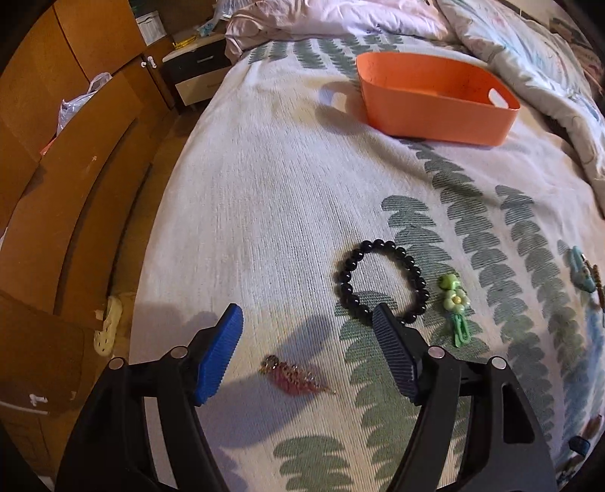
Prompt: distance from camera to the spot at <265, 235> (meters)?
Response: around 0.179m

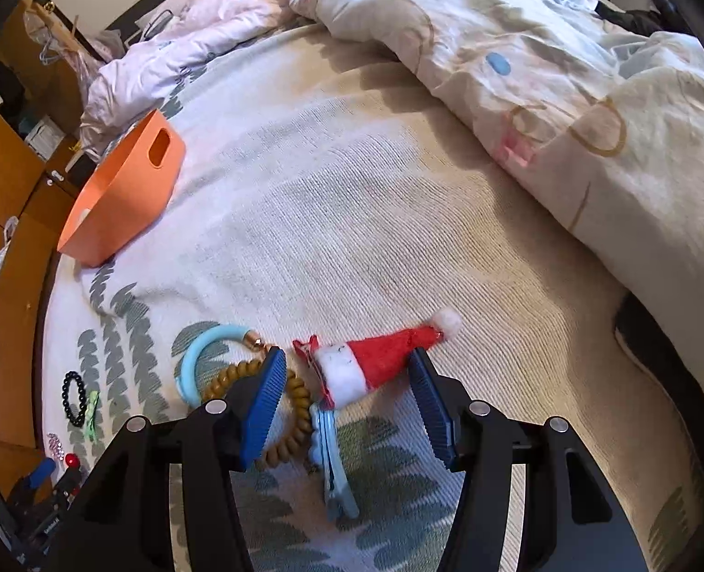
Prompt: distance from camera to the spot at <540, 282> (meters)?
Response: around 0.124m

